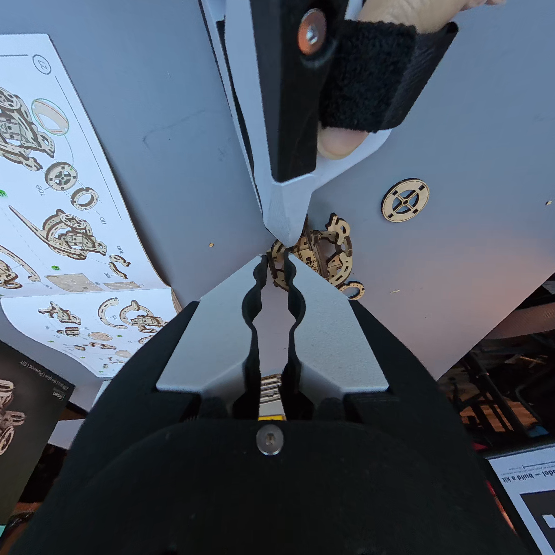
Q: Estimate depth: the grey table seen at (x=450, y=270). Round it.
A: 21 cm
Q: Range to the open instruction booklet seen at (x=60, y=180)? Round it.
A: 13 cm
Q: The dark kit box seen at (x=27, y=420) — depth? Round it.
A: 25 cm
